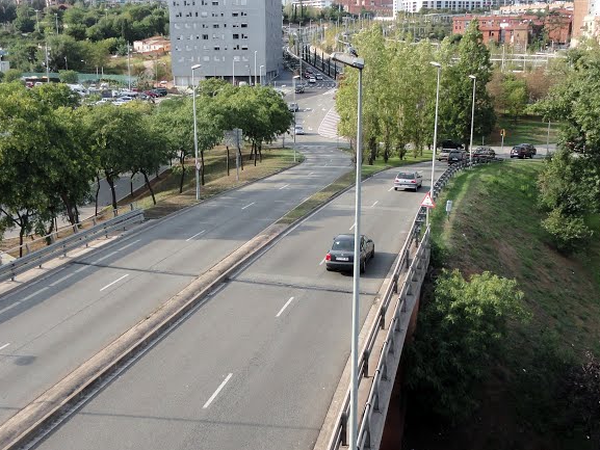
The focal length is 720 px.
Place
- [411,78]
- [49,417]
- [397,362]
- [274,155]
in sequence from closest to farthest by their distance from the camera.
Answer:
[49,417], [397,362], [411,78], [274,155]

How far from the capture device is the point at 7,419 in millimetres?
14959

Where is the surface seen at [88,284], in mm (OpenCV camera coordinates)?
(-7128, 1998, 24016)

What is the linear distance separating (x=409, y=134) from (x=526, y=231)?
47.7 ft

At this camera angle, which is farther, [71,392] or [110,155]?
[110,155]

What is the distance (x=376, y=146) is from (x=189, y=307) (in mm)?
39224

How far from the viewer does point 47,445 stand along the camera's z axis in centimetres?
1415

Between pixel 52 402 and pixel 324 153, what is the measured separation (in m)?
54.0

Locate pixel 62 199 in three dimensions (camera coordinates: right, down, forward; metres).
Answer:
(-10.94, -1.20, 32.85)

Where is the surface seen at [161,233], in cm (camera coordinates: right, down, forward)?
(-615, 37, 3172)

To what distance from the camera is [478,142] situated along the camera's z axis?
78157 millimetres

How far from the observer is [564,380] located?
76.7 ft

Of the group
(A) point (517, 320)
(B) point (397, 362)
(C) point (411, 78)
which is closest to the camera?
(B) point (397, 362)

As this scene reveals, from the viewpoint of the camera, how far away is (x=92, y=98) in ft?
252

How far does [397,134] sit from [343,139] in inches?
925

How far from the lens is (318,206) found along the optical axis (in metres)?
38.3

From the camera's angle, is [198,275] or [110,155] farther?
[110,155]

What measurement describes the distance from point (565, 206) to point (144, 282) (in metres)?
30.4

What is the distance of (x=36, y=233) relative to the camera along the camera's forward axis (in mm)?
31783

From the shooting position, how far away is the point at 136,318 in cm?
2092

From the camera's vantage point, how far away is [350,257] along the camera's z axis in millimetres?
25760

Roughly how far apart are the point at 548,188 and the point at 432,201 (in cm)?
1480
